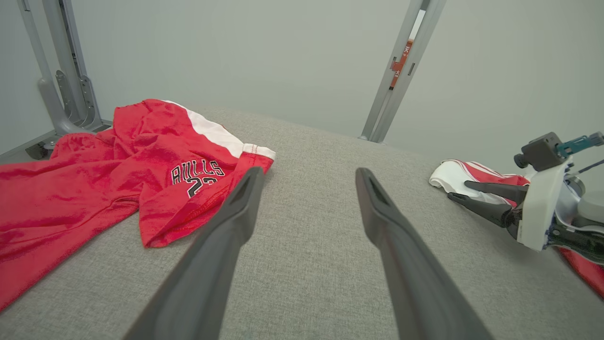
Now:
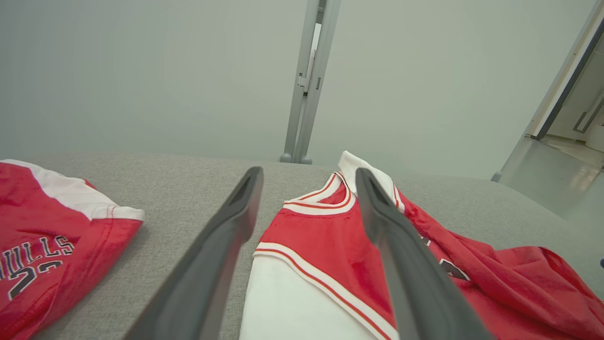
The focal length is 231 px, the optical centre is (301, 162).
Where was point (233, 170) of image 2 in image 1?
[329, 138]
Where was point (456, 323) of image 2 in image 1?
on the gripper
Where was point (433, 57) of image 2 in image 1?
[548, 54]
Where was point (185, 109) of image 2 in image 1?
[280, 81]
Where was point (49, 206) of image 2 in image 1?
[200, 139]
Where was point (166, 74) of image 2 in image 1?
[271, 48]
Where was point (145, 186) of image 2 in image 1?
[263, 138]
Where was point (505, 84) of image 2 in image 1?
out of view
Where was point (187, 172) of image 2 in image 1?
[292, 133]
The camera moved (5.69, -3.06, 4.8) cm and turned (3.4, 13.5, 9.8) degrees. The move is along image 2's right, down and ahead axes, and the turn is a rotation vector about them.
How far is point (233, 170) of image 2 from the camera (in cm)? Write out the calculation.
In image 1: (329, 138)
Lens distortion: small
Without the rotation = (329, 138) rotated by (-3.4, -13.5, -9.8) degrees = (271, 152)
Shift in x = 271 - 233 = 38 px
Pixels from centre = 271 - 301 = -30 px
Depth = (focal length · move right - pixels from centre · move ahead) / shift = (231 · 5.69 - (-30) · 4.8) / 38 = (1314.39 - (-144)) / 38 = 1458.39 / 38 = 38.4 cm
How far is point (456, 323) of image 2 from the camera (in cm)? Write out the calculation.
In image 1: it moves with the camera, so can't triangulate
Depth ≈ 4.9 cm
